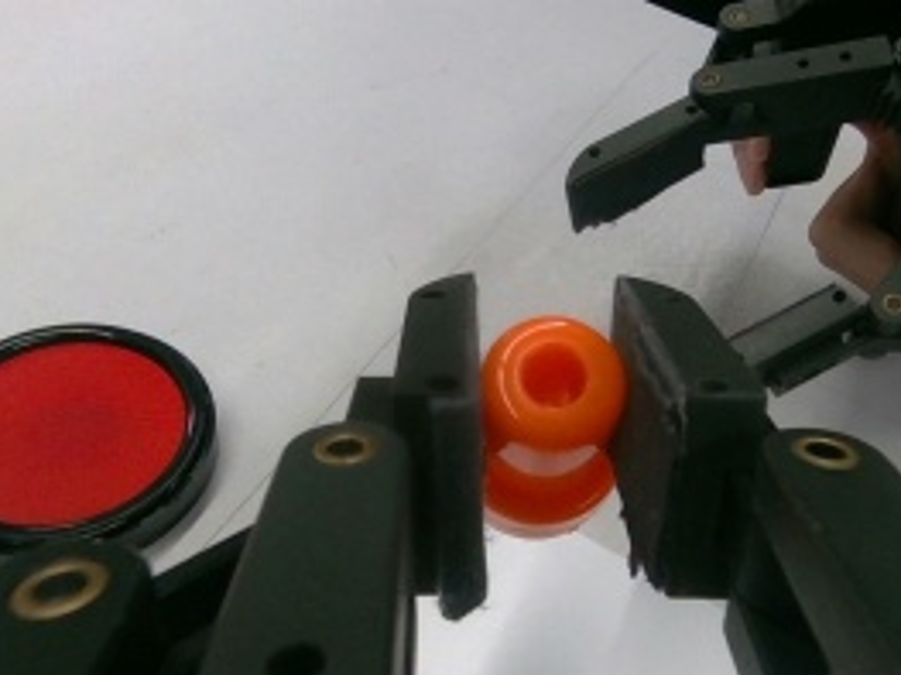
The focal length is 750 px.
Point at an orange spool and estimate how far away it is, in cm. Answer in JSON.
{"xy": [549, 364], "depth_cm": 10.5}
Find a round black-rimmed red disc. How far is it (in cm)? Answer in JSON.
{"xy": [63, 430], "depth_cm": 18.0}
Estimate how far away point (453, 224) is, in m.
0.275
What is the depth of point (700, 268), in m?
0.289
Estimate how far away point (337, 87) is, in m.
0.315
